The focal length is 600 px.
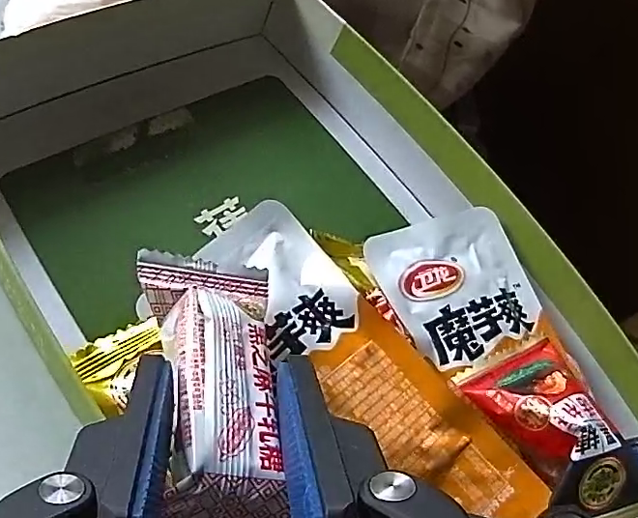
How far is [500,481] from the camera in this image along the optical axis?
144mm

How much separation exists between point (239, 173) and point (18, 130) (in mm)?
76

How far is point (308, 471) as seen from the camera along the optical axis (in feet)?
0.280

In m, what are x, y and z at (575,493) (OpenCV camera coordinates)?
(0.066, 0.059, 0.132)

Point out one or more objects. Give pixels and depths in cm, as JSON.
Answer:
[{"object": "orange-and-white konjac pouches", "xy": [476, 339], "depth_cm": 16.7}, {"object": "green-rimmed box", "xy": [427, 117], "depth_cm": 20.4}, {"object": "white-and-maroon candy packet", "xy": [224, 417], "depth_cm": 11.2}, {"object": "gold wrapper", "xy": [113, 349], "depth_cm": 14.2}]

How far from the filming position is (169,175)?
19.0 cm

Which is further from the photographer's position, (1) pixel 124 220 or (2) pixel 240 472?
(1) pixel 124 220

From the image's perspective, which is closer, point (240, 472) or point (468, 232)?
point (240, 472)

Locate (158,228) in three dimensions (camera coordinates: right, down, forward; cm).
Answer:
(-4.9, -0.9, 17.8)

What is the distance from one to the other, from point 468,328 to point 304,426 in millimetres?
85

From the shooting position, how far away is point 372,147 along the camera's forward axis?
227mm

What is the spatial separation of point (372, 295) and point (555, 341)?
0.210 ft

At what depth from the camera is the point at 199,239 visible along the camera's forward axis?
0.182 metres

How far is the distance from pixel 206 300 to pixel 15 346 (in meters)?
0.061

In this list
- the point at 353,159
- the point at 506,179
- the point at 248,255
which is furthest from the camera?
the point at 506,179

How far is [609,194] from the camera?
0.828m

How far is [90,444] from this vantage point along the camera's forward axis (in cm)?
8.9

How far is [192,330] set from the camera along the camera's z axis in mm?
123
